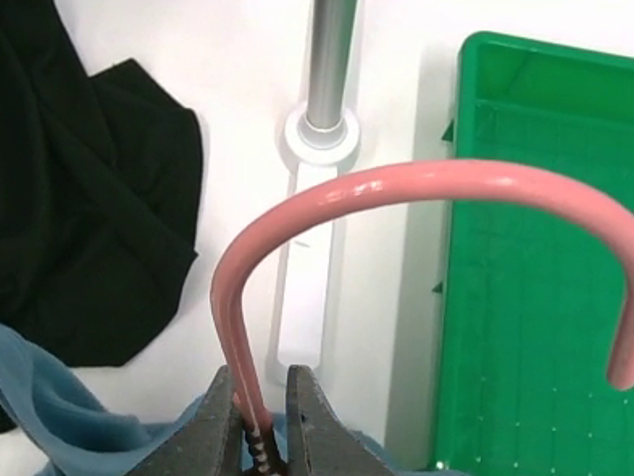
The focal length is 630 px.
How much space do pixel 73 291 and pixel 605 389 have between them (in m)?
0.374

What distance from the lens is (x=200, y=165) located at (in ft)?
1.545

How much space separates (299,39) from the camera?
530mm

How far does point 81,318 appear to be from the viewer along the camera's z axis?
41.1 cm

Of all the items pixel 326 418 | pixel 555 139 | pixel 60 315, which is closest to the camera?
pixel 326 418

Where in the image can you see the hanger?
[447, 179]

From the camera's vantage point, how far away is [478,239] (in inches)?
18.76

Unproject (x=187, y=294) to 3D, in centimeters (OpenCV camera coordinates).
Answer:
(-9.0, 4.0, 43.7)

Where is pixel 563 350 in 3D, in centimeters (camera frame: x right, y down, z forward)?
(17.5, 8.1, 45.1)

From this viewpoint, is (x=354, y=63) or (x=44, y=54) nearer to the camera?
(x=44, y=54)

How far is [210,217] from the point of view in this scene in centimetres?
46.2

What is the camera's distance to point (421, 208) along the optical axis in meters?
0.484

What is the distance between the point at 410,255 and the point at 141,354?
0.670 feet

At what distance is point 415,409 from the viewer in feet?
1.394

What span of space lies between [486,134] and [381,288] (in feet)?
0.511

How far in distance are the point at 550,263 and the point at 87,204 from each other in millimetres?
339

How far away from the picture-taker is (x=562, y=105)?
1.703 ft

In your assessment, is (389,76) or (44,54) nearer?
(44,54)
